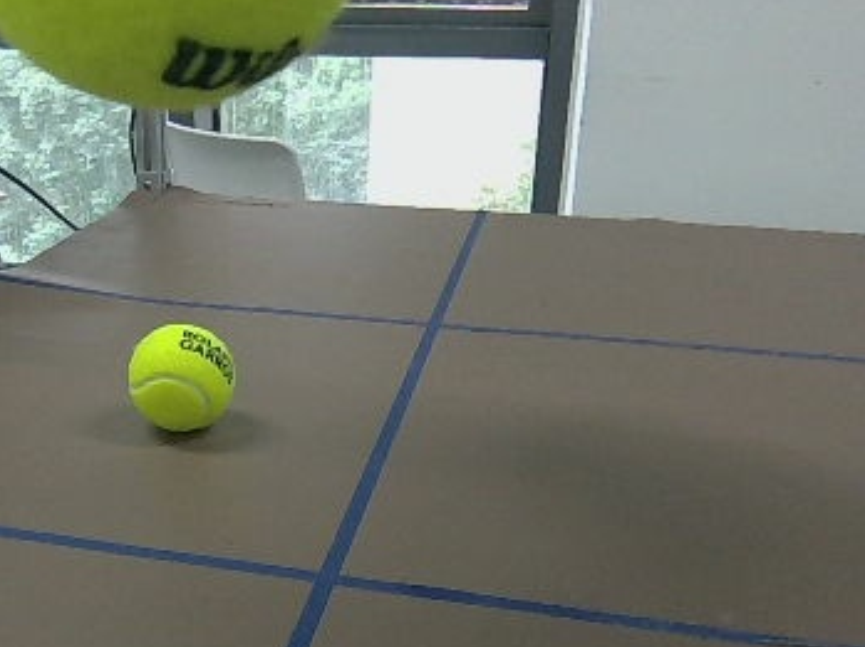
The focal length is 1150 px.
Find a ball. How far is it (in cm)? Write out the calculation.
Location: (182, 365)
Endpoints: (182, 325), (182, 430)
Apparent size = 430 − 325 = 105 px
Physical size ≈ 6.5 cm
Depth = focal length × physical size / apparent size = 1150 × 6.5 / 105 = 71.2 cm
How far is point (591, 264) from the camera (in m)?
1.087
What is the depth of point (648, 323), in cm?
93.4
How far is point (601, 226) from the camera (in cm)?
121.9
